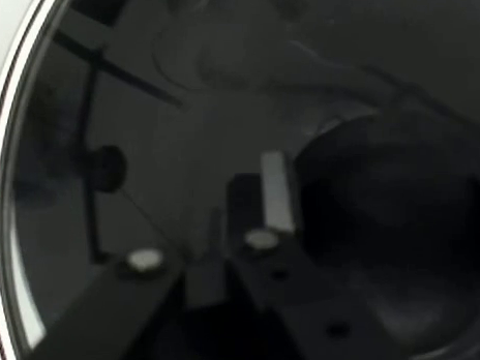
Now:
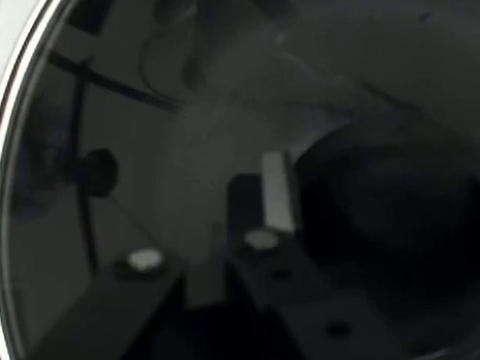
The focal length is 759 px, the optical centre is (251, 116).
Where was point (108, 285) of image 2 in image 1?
on the gripper
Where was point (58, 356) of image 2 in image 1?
on the gripper
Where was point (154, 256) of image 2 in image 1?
on the gripper
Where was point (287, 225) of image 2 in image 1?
on the gripper
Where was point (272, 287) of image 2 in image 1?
on the gripper
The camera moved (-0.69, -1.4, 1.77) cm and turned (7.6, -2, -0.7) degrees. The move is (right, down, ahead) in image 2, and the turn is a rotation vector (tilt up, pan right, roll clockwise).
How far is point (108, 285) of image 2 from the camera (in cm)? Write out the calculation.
Match in image 1: it moves with the camera, so can't triangulate
Depth ≈ 11.2 cm
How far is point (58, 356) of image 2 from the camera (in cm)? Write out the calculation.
Match in image 1: it moves with the camera, so can't triangulate
Depth ≈ 9.7 cm
